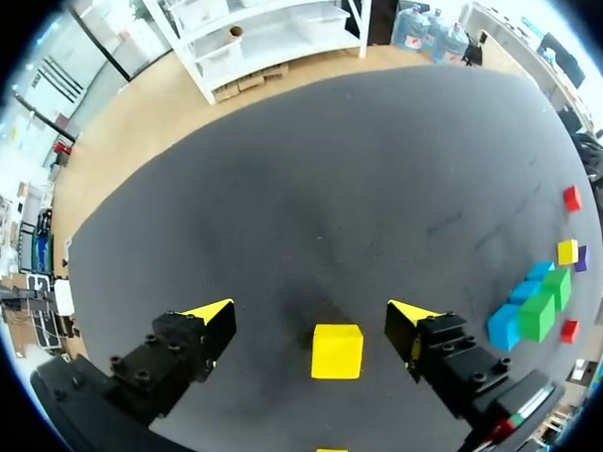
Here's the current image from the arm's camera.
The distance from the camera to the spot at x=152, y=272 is 159 millimetres.
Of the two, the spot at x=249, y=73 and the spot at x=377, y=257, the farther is the spot at x=249, y=73.
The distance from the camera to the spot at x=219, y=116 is 1069 millimetres.
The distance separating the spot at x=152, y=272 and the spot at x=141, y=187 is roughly 97 millimetres.
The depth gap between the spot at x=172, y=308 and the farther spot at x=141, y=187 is 30 millimetres.
